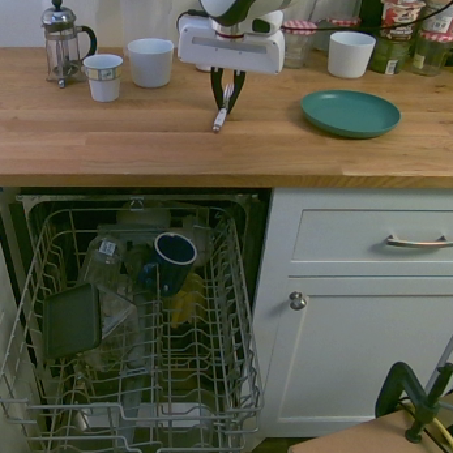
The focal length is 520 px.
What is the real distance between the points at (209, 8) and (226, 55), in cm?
19.0
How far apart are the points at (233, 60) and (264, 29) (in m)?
0.09
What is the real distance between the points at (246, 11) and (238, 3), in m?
0.02
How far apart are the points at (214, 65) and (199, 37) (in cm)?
6.2
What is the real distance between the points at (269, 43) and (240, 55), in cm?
5.9
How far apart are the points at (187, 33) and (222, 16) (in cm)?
20.2
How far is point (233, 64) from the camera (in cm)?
97.0
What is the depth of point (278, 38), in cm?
91.0
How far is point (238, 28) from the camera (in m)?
0.90
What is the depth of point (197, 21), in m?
0.96
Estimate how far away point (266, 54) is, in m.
0.93
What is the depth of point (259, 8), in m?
0.78
